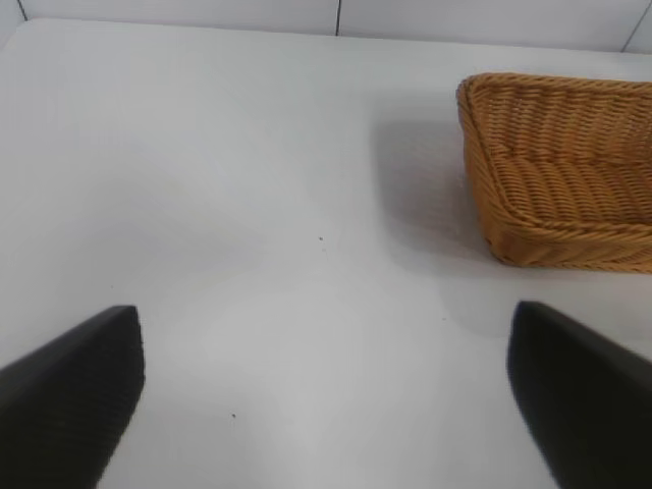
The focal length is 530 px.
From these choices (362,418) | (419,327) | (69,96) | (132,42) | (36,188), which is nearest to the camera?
(362,418)

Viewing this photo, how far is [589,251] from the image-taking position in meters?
0.409

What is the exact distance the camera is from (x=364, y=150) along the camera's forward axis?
1.793ft

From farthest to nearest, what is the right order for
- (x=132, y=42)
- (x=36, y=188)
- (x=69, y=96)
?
1. (x=132, y=42)
2. (x=69, y=96)
3. (x=36, y=188)

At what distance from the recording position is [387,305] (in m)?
0.428

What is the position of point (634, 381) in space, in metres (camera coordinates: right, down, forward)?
(0.047, 0.024, 0.083)

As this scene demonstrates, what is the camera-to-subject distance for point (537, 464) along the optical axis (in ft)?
1.169

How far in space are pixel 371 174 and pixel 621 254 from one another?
23.0 cm

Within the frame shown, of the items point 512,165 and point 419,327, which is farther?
point 512,165

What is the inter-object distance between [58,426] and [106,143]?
48.3 cm

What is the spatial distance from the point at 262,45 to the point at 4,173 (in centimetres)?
32.4

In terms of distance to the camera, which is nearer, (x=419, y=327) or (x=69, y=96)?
(x=419, y=327)

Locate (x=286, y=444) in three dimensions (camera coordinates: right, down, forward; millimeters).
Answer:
(-30, 142, 349)

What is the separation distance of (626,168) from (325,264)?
1.083ft

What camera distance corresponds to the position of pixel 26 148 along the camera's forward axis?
508 millimetres

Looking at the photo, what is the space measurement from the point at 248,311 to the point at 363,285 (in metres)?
0.097

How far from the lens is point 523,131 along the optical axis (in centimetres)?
53.1

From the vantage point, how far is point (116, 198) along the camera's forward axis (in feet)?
1.566

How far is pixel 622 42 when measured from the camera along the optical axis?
0.711 m

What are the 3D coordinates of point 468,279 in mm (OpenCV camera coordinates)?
(116, 42, 452)

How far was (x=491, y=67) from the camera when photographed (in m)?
0.664

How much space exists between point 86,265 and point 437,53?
48.7 cm
